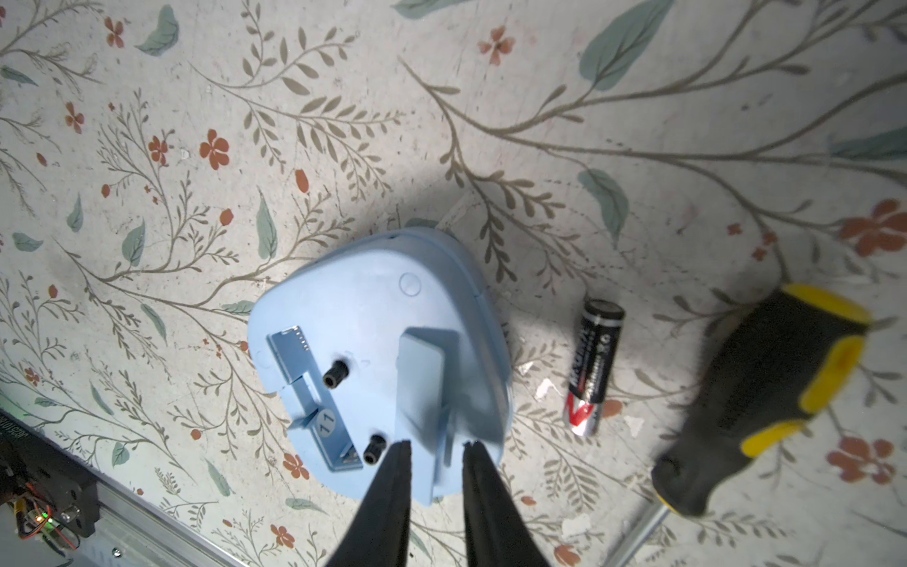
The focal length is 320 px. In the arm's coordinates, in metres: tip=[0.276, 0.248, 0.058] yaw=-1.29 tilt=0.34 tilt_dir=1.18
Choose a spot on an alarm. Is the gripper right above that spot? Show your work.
Alarm: pixel (354, 303)
Going straight down, the gripper lands at: (448, 441)
Error right in the image ≈ -0.034 m
Error up in the image ≈ 0.039 m
Image right, in the arm's axes = (cos(yaw), sin(yaw)) = (cos(-1.29), sin(-1.29)) = (0.277, -0.961)
Image up, in the arm's axes = (-sin(yaw), cos(yaw)) = (0.961, 0.277)
Move = error right × image right + error up × image up = -0.034 × (0.277, -0.961) + 0.039 × (0.961, 0.277) = (0.028, 0.043) m
Target = tip + move = (0.276, 0.248) + (0.028, 0.043) = (0.304, 0.291) m
Distance to move = √(0.028² + 0.043²) = 0.051 m
Lined up (within 0.02 m)? 0.051 ≥ 0.02, so no
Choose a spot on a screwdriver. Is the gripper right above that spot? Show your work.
Screwdriver: pixel (755, 392)
Going straight down, the gripper lands at: (448, 441)
Error right in the image ≈ 0.088 m
Error up in the image ≈ 0.019 m
Image right, in the arm's axes = (cos(yaw), sin(yaw)) = (cos(-1.29), sin(-1.29)) = (0.277, -0.961)
Image up, in the arm's axes = (-sin(yaw), cos(yaw)) = (0.961, 0.277)
Move = error right × image right + error up × image up = 0.088 × (0.277, -0.961) + 0.019 × (0.961, 0.277) = (0.043, -0.079) m
Target = tip + move = (0.276, 0.248) + (0.043, -0.079) = (0.319, 0.169) m
Distance to move = √(0.043² + (-0.079)²) = 0.090 m
Lined up (within 0.02 m)? 0.090 ≥ 0.02, so no
